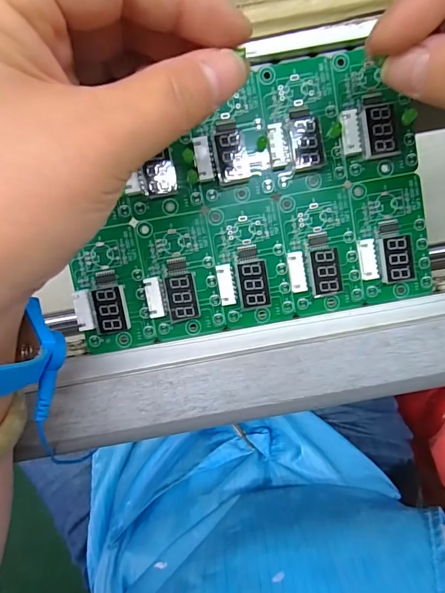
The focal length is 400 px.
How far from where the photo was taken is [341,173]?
20.4 centimetres

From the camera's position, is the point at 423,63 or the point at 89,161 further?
the point at 423,63

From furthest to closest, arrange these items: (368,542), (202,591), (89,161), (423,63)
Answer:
(368,542) → (202,591) → (423,63) → (89,161)

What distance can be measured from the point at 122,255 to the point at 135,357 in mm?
52

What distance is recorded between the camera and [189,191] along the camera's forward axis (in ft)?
0.673

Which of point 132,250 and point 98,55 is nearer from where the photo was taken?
point 98,55

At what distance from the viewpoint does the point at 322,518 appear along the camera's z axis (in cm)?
23.3

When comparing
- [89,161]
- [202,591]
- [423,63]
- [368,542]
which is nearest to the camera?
[89,161]

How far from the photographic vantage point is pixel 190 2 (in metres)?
0.119

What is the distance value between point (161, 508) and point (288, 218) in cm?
26.0

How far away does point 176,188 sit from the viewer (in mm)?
205

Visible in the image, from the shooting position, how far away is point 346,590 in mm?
183

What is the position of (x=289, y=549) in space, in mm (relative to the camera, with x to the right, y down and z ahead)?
(35, 132, 206)

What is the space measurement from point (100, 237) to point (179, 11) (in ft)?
0.372

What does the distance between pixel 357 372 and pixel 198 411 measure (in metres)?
0.083

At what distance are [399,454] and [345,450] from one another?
6.8 centimetres

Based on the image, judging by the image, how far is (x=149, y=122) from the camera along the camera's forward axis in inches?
4.58

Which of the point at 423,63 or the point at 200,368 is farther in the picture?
the point at 200,368

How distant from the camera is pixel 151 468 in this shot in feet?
1.218

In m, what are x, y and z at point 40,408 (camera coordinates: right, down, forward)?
(-0.076, 0.047, 0.168)

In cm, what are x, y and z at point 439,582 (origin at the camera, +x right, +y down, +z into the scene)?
(10.2, 13.5, 18.4)

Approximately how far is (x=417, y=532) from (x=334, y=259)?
157 millimetres

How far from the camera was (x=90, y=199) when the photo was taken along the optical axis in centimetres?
11.2
